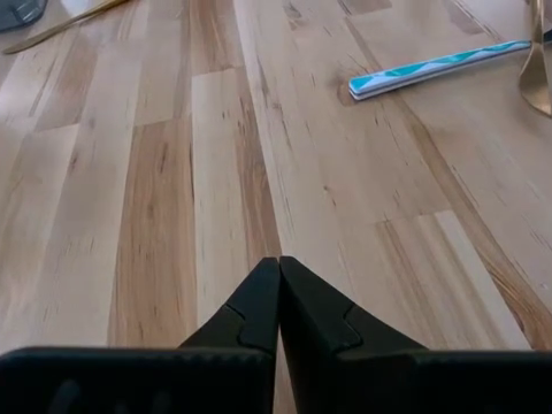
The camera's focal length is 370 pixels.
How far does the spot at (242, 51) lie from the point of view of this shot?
around 30.6 centimeters
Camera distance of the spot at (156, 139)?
around 24.9 centimeters
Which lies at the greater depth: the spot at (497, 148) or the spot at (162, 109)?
the spot at (162, 109)
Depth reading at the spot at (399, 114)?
around 23.7 centimeters
